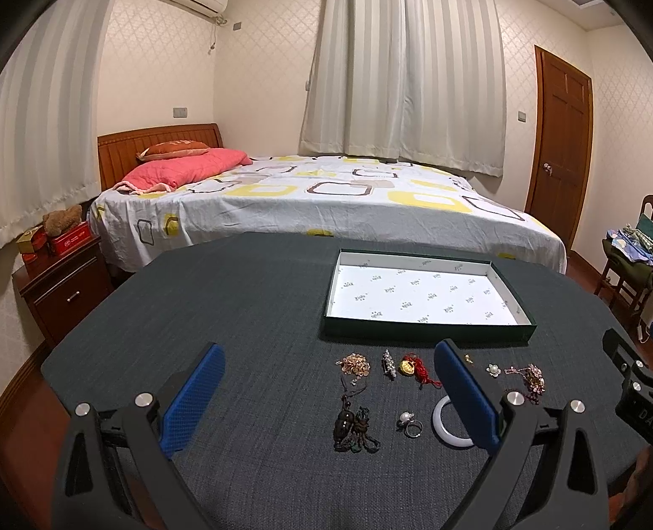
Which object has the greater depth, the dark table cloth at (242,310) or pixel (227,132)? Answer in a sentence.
Pixel (227,132) is further away.
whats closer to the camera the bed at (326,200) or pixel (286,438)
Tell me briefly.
Pixel (286,438), by the look of it.
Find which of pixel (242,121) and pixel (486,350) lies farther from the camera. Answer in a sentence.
Pixel (242,121) is more distant.
